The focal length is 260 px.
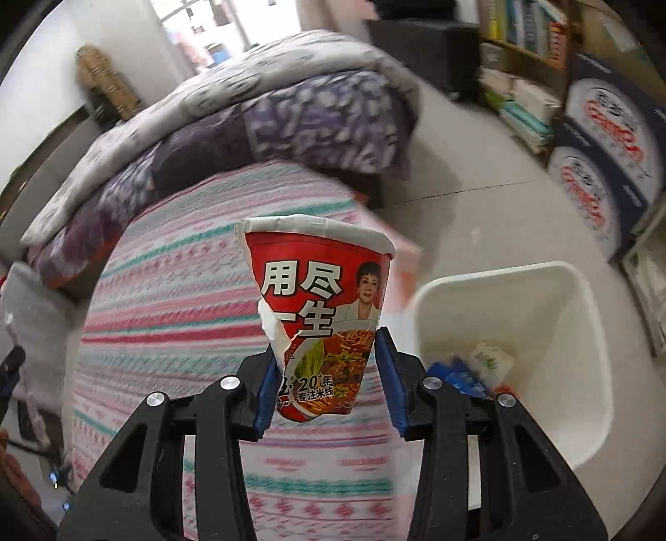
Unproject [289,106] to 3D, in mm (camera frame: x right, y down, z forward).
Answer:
(-81, -304, 396)

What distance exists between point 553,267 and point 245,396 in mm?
305

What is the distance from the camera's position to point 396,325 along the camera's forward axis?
0.228 metres

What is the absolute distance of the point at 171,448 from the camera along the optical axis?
50 millimetres

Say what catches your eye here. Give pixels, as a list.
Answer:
- bin (582,316)

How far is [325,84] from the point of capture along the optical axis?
0.388 m

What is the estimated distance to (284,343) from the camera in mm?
89

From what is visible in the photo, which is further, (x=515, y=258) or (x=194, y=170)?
(x=515, y=258)

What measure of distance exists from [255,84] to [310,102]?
14.8 cm

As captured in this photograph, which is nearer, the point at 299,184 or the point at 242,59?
the point at 299,184

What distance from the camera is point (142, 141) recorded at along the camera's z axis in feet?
1.531

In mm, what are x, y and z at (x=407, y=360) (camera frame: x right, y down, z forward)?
(28, 33, 90)

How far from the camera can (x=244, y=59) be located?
30.92 inches

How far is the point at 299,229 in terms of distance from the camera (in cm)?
8.6

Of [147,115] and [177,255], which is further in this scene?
[147,115]

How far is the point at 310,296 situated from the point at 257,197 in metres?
0.331

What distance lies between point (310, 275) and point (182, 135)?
0.568m

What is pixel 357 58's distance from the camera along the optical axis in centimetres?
38.8
